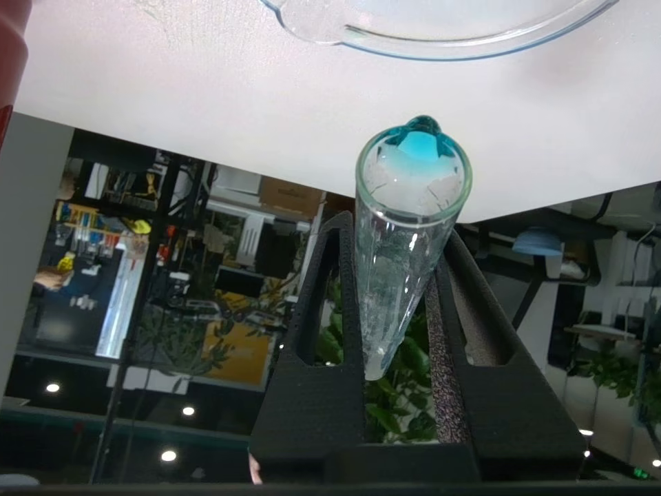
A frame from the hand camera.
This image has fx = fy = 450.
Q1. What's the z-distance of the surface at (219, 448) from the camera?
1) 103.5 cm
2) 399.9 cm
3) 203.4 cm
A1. 2)

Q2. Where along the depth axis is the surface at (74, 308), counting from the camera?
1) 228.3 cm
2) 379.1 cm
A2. 2)

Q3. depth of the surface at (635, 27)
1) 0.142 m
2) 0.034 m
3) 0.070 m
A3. 1)

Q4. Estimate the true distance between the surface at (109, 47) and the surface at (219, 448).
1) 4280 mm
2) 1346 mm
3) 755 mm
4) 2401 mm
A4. 1)

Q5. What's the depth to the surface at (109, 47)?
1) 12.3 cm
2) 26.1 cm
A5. 2)

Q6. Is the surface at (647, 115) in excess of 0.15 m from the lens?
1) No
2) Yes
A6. 2)

